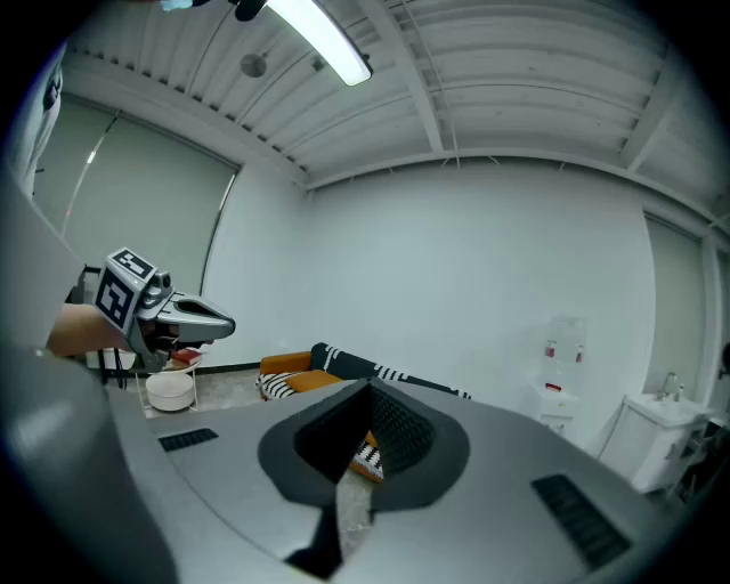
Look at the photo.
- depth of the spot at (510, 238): 104 cm
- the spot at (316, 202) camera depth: 225 cm
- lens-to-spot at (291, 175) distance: 193 cm
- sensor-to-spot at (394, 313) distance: 145 cm
